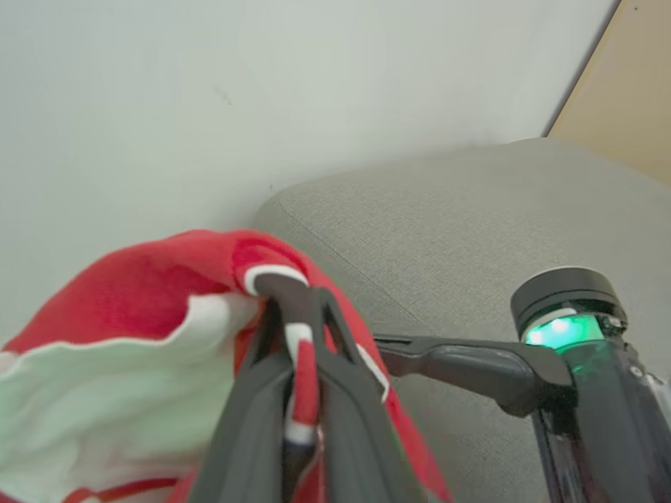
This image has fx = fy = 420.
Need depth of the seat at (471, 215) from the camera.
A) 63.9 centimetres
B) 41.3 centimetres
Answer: A
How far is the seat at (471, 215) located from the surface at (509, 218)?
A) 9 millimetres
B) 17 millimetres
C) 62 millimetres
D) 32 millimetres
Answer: C
